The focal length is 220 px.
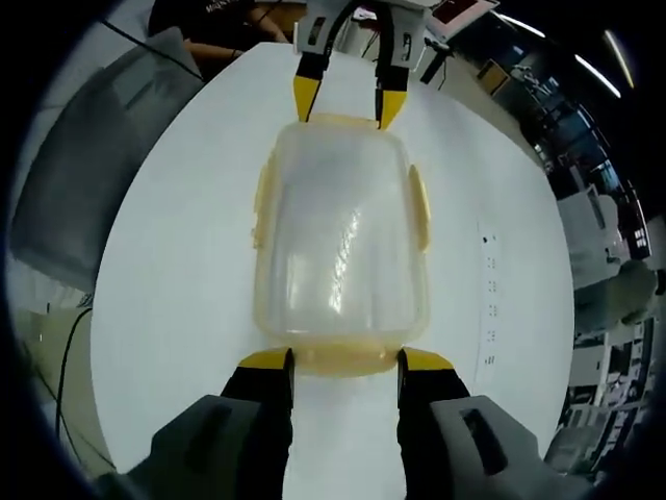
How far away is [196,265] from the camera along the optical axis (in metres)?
0.210

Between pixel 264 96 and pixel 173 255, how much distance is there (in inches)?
12.25

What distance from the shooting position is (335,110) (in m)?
0.332

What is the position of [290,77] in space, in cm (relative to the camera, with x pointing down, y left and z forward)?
(-36.5, 10.5, 34.1)

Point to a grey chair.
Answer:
(94, 156)

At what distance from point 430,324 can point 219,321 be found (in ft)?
0.837

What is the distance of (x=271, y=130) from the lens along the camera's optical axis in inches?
11.27

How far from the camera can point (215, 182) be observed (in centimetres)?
24.2

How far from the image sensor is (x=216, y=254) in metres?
0.220

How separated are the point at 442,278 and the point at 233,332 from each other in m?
0.274

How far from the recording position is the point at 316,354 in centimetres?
11.0

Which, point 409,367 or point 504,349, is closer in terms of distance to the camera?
point 409,367

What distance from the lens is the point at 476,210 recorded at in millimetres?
350

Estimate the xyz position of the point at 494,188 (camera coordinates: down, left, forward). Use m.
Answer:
(-0.150, -0.353, 0.401)

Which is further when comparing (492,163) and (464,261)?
(492,163)

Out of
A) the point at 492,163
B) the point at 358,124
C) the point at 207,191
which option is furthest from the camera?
the point at 492,163

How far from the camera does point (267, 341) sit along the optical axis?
209mm

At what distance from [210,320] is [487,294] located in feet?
1.304
